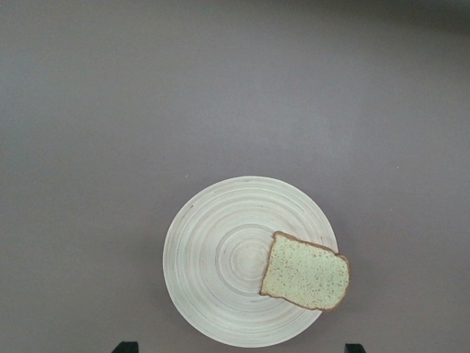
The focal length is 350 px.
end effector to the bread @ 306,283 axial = 417 millimeters
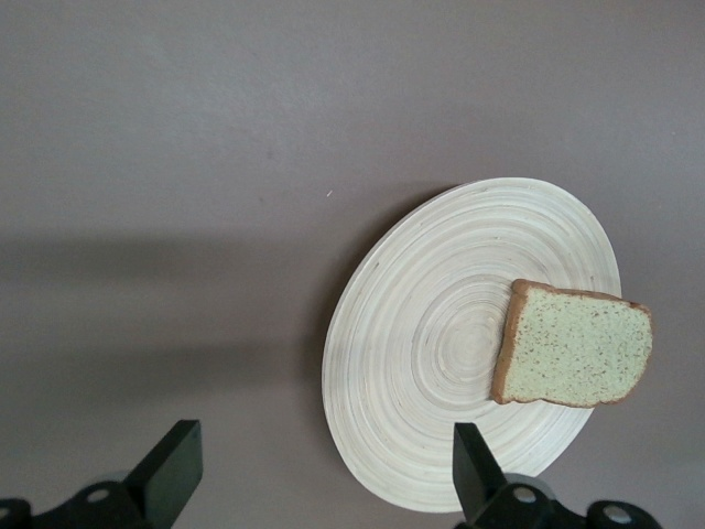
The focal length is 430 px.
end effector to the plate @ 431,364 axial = 208 millimeters
